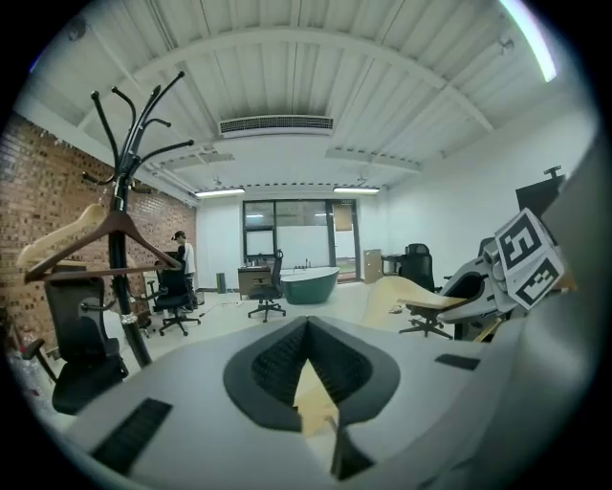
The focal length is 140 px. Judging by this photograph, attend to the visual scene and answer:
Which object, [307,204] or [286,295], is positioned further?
[307,204]

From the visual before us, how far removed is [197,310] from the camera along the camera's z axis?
11.091 ft

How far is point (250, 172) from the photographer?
437.4 centimetres

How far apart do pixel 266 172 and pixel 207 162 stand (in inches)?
74.11

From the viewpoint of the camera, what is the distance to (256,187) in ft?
18.349

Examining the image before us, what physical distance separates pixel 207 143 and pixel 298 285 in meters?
4.027

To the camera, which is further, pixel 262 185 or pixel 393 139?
pixel 262 185

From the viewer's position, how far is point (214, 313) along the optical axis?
10.892 feet

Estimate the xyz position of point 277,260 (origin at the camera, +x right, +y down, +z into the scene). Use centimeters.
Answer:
(-75.5, 57.9, 364.4)

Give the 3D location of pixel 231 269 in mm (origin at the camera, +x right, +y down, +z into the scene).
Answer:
(-3031, 1260, 5412)

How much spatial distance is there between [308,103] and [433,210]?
4.171m

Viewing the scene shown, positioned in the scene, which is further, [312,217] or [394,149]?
[312,217]

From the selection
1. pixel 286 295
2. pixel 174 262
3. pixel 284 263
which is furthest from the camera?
pixel 284 263

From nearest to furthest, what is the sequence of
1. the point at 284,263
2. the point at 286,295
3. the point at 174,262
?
the point at 174,262 < the point at 286,295 < the point at 284,263

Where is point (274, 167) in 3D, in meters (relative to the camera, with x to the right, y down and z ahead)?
(-1.015, -2.187, 4.248)

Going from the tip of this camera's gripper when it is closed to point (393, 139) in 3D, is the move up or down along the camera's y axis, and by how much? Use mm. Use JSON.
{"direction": "up", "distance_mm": 2340}

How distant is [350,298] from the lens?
157.01 inches

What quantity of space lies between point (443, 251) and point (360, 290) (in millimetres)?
2788

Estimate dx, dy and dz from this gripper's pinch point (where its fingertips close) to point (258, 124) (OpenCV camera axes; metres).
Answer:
(-0.833, -1.968, 1.931)

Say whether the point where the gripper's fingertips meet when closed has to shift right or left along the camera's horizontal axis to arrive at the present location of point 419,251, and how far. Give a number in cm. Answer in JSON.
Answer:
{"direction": "right", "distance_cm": 198.2}

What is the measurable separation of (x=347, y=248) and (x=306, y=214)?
234.0 cm

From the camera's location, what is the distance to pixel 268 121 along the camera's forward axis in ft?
6.588

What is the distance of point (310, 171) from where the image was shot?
460.9cm

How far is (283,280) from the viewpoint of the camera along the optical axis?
13.303 feet

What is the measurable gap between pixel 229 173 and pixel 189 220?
2.572 metres

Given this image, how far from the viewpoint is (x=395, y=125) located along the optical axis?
7.772 ft

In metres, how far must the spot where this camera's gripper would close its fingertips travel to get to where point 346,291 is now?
5.054
